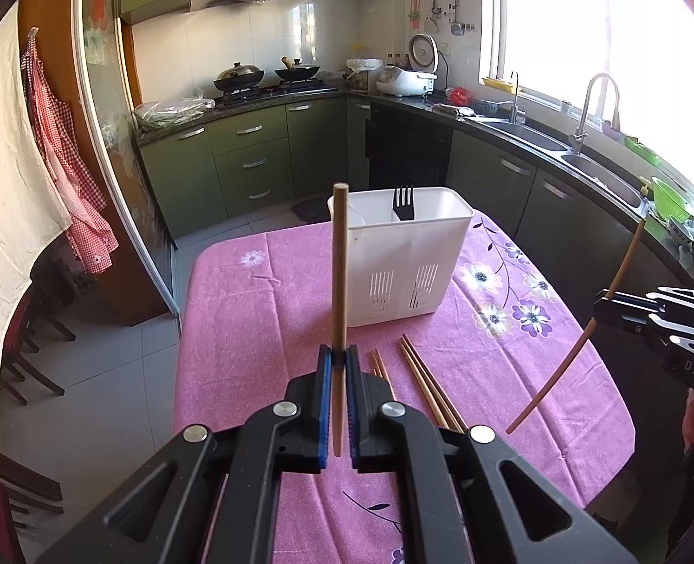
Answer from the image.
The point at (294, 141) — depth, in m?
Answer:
Roughly 1.596 m from the viewpoint.
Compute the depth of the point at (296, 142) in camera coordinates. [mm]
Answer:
Somewhere near 1609 mm.
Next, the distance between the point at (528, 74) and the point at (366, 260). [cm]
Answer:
169.9 cm or so.
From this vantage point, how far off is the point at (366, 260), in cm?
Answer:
27.9 cm, roughly.
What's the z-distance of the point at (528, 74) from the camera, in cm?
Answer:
About 103.1 cm from the camera.
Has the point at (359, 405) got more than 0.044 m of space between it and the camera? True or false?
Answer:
true
